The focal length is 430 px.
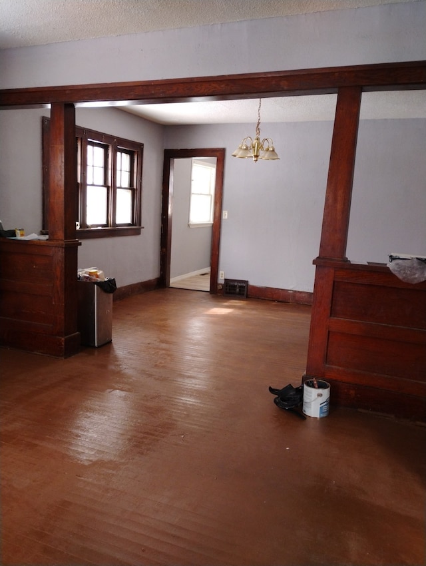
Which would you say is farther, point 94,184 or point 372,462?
point 94,184

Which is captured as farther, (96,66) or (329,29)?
(96,66)

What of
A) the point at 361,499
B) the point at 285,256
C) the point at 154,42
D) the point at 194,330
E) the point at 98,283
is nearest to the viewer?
the point at 361,499

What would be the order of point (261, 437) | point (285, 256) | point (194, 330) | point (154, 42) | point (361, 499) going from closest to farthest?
1. point (361, 499)
2. point (261, 437)
3. point (154, 42)
4. point (194, 330)
5. point (285, 256)

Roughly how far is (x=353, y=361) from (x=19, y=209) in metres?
3.66

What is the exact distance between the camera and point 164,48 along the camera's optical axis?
3348 mm

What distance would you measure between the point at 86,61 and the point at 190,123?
3.40 m

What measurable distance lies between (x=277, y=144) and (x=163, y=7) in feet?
12.6

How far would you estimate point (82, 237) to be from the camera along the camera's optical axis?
18.0ft

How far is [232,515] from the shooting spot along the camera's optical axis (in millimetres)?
2018

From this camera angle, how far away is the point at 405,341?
9.75ft

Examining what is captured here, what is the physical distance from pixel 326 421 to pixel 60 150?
3.13m

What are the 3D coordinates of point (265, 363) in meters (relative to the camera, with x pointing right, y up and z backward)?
(0.49, -0.76, -4.01)

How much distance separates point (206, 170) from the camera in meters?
9.36

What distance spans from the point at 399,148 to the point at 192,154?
314 cm

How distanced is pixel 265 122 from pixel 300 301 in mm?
2818

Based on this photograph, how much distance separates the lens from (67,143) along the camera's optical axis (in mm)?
3785

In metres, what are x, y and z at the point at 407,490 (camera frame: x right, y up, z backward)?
(1.04, -1.11, -2.27)

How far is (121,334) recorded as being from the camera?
15.5 ft

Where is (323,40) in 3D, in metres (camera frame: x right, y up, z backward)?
(0.76, 1.66, -2.92)

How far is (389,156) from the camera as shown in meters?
5.88

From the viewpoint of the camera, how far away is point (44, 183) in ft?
15.7

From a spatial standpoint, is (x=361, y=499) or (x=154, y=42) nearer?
(x=361, y=499)
